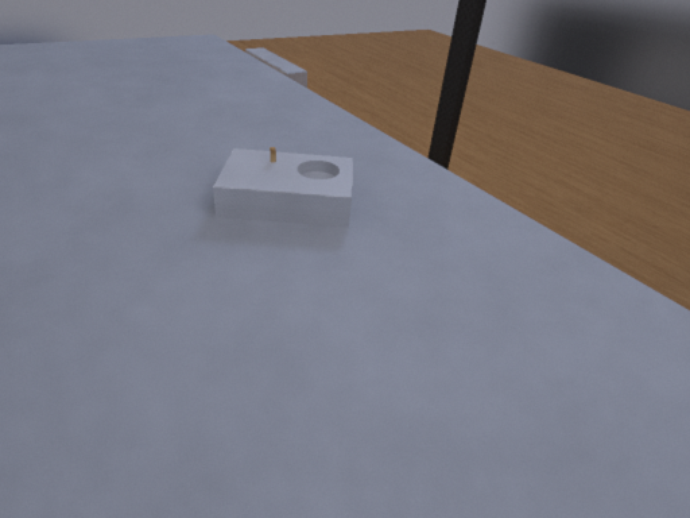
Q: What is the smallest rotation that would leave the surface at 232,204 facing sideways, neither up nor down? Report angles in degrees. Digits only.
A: 0
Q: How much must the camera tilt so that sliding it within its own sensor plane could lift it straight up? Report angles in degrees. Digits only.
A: 37
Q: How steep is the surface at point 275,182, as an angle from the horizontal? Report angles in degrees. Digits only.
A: 0
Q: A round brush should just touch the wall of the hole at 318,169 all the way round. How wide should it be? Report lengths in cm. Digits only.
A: 3
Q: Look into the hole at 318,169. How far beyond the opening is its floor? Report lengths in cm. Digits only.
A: 1
